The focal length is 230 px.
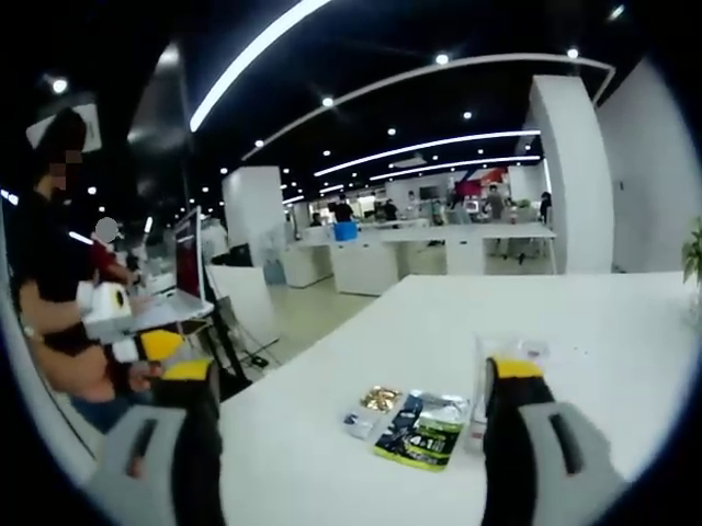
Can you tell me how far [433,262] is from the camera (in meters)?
4.11

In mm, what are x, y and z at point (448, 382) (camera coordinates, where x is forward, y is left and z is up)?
(377, -188, -242)

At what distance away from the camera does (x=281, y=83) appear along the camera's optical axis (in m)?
2.11

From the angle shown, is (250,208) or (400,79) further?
(250,208)

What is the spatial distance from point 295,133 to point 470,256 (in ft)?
11.93

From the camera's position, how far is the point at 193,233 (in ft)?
1.54

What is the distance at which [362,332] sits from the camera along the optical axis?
25.81 inches

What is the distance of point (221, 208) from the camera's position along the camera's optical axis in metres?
4.88

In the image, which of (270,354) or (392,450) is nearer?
(392,450)

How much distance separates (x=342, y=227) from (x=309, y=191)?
299.9 centimetres

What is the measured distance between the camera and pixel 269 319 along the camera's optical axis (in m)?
2.03

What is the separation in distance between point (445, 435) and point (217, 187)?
5.97 metres

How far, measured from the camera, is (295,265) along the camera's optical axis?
3750mm

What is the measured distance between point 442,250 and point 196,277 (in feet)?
16.85

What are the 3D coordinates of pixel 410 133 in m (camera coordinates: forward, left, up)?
(4.119, -1.205, 2.630)

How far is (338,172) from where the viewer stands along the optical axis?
5.54 m

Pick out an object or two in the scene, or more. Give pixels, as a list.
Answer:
- clear bottle (480, 384)
